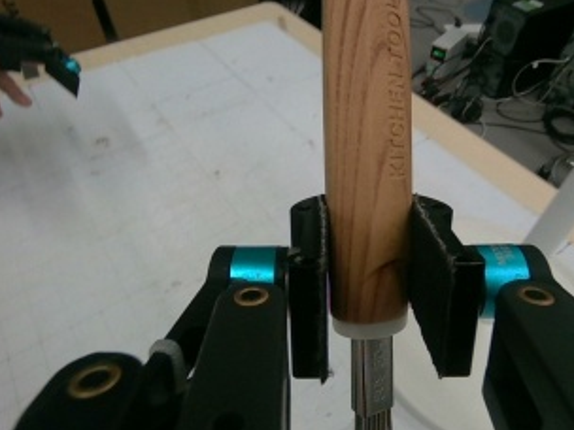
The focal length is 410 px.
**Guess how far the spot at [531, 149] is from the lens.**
The depth is 147.3 cm.

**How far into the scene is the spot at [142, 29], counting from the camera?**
Maybe 189.6 cm.

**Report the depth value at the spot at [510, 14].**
Roughly 145.0 cm from the viewpoint.

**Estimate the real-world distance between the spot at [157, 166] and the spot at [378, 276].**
approx 43.0 cm

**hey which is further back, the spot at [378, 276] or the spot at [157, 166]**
It's the spot at [157, 166].

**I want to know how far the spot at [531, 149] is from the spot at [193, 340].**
They're about 170.8 cm apart.

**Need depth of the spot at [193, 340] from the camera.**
About 7.5 cm.

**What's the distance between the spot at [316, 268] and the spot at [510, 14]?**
Around 177.4 cm, point to point.

